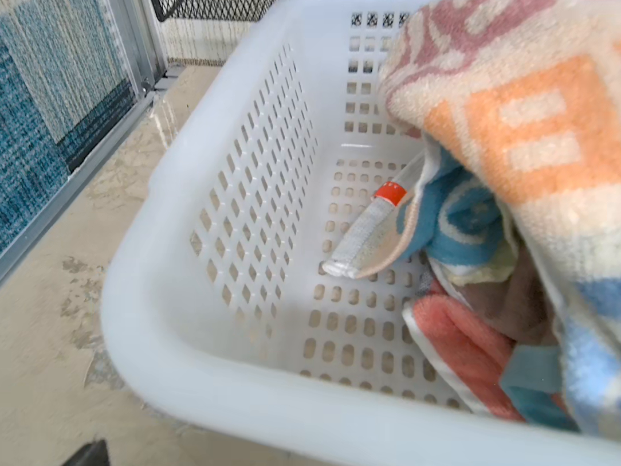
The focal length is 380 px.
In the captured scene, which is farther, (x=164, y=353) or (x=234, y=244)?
(x=234, y=244)

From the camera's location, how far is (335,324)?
20.5cm

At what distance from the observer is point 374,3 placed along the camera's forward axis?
0.793ft

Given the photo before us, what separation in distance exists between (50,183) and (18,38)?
12.1 cm

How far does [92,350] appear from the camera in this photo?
0.664 feet

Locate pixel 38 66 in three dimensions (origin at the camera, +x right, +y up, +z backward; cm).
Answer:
(-24.4, 13.9, -31.8)

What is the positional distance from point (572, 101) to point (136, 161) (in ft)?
0.979

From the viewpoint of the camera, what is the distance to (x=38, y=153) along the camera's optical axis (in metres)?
0.332

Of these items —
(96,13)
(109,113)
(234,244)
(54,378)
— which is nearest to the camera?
(234,244)

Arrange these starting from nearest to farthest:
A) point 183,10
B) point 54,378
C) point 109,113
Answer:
point 54,378
point 183,10
point 109,113

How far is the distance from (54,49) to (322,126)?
26.5cm

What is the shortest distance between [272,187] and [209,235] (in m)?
0.066

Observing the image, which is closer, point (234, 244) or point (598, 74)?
point (598, 74)

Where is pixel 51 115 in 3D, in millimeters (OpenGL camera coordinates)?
(-245, 104, -340)

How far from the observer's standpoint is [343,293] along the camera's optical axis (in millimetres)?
216

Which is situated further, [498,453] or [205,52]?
[205,52]

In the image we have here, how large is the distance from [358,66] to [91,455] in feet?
0.814

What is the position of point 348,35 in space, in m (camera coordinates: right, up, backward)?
(0.024, 0.125, -0.254)

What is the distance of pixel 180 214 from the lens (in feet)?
0.414

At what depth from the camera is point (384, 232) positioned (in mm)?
233

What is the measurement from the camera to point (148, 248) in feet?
0.371

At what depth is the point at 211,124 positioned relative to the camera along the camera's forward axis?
6.12 inches

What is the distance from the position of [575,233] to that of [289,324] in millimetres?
141
